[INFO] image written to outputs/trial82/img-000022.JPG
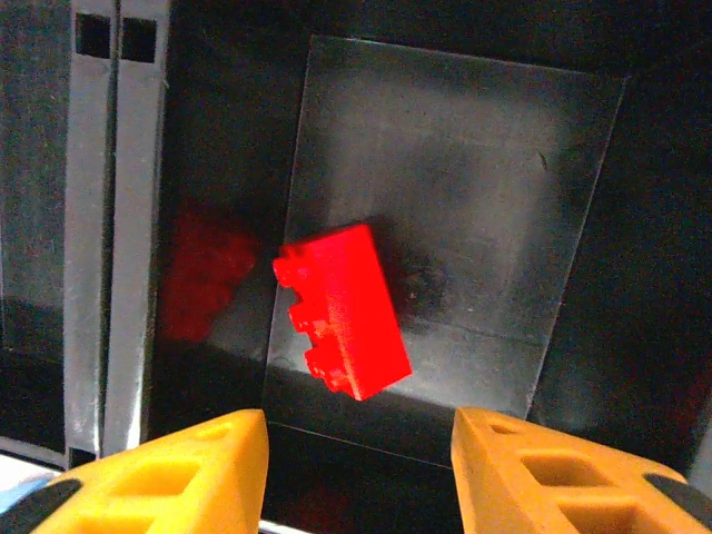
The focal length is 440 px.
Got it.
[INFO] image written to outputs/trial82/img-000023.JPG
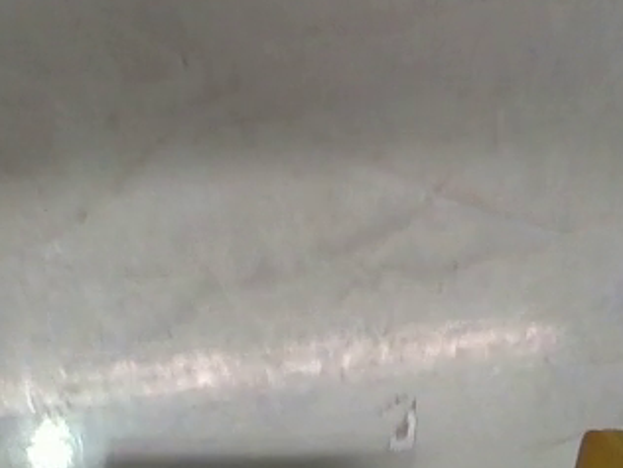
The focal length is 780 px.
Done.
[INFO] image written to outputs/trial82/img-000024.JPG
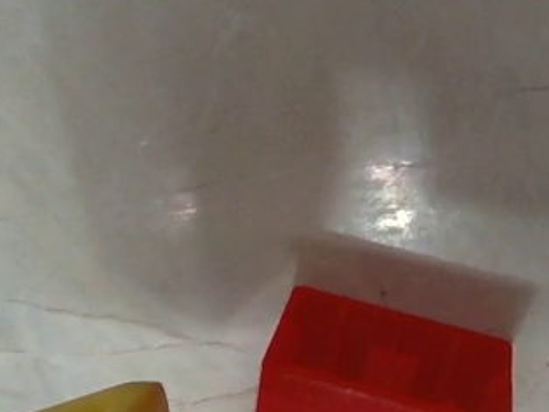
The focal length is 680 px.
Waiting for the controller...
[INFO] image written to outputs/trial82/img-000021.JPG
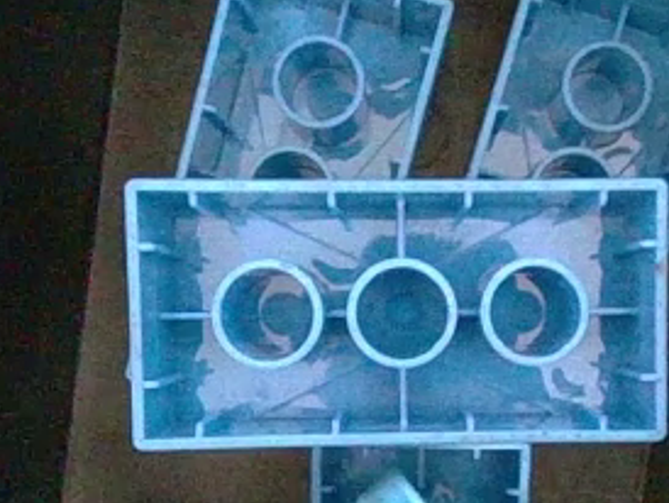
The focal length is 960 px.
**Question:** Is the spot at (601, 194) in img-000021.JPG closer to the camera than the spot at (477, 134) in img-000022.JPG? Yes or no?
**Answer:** Yes.

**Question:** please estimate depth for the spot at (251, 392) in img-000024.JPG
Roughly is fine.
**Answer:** Approx. 113 mm.

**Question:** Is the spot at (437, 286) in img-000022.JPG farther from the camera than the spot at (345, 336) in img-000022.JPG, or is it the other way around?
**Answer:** The spot at (437, 286) in img-000022.JPG.

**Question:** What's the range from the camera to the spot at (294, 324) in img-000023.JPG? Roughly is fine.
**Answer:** Approx. 156 mm.

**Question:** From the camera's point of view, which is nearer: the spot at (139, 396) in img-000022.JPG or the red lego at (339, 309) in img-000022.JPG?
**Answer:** The spot at (139, 396) in img-000022.JPG.

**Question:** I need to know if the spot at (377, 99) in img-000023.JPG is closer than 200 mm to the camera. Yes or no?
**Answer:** Yes.

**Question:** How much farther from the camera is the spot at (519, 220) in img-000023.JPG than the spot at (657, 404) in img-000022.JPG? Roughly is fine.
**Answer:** 73 mm.

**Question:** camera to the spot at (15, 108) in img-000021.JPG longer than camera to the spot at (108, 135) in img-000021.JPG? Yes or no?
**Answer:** No.

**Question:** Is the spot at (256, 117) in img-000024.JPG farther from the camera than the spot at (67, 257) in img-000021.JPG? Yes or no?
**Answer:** No.

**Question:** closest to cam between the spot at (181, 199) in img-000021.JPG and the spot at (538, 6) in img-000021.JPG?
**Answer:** The spot at (181, 199) in img-000021.JPG.

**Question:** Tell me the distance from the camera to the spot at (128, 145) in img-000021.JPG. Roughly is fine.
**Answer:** Approx. 167 mm.

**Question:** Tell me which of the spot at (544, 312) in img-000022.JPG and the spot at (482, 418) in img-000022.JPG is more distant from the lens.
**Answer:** The spot at (544, 312) in img-000022.JPG.

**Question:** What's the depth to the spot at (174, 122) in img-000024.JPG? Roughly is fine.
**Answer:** Approx. 89 mm.

